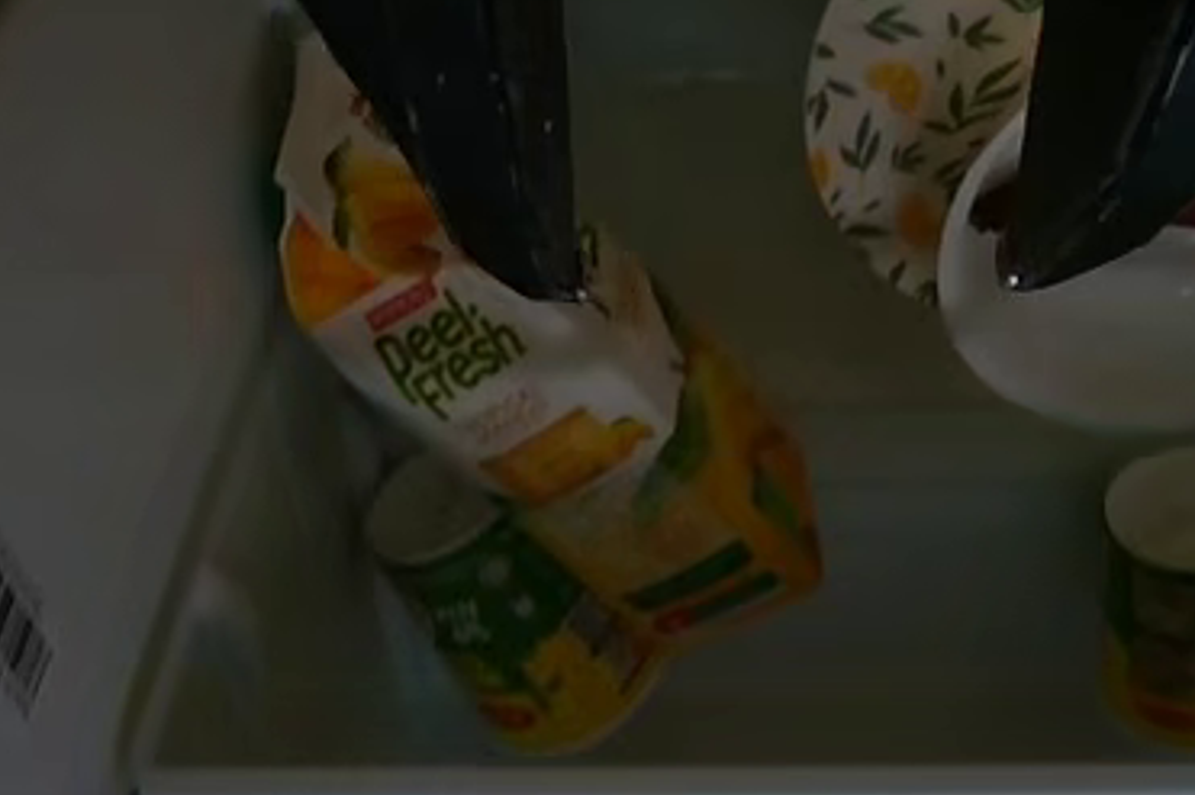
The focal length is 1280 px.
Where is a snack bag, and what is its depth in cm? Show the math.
Position in the image: (636, 455)
Edge pixels: (437, 453), (617, 246)
Size in pixels = sqrt((617 - 437)^2 + (453 - 246)^2) = 274 px
Actual size ≈ 5.8 cm
Depth = focal length * actual size / size in pixels = 1280 * 5.8 / 274 = 27.1 cm
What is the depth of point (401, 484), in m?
0.32
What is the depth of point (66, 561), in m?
0.17
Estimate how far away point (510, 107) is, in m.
0.08
